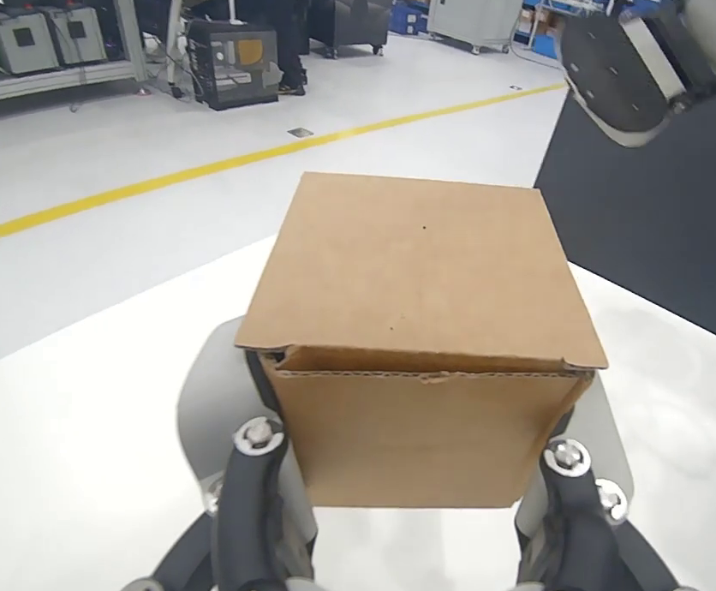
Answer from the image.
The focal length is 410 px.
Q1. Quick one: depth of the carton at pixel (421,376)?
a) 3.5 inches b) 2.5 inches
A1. a)

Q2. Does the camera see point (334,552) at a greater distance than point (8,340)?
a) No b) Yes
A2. a)

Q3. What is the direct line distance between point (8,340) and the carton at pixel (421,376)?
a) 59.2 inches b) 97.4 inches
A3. a)

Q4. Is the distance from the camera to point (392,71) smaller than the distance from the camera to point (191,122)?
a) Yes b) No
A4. b)

